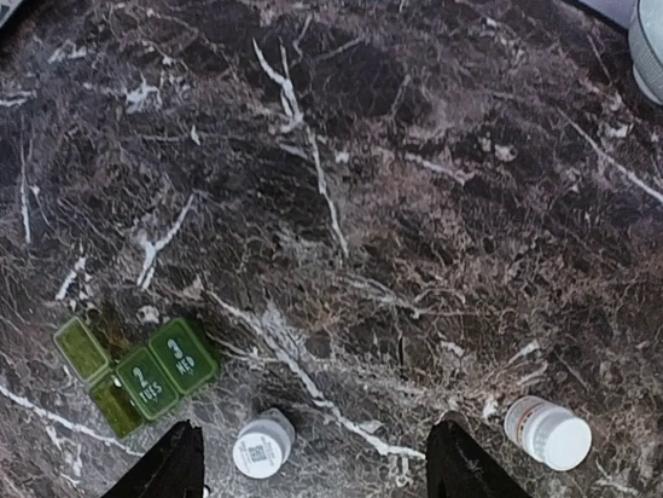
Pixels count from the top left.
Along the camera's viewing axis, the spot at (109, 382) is 8.8 inches out.
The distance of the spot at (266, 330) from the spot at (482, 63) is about 9.3 inches.
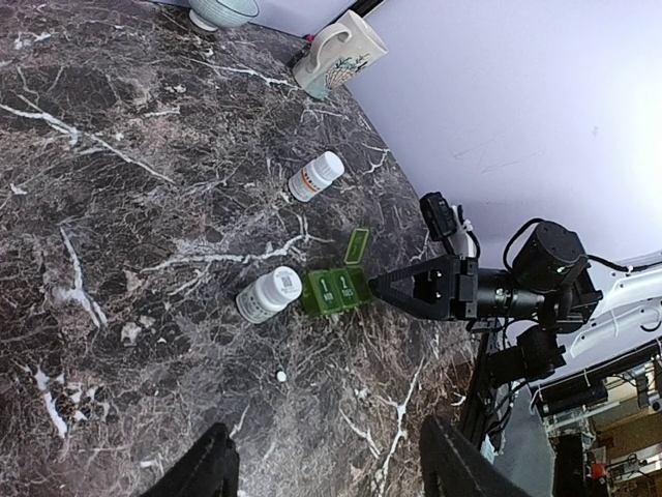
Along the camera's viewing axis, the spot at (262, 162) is 14.7 inches out.
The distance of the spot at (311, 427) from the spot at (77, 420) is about 7.1 inches.
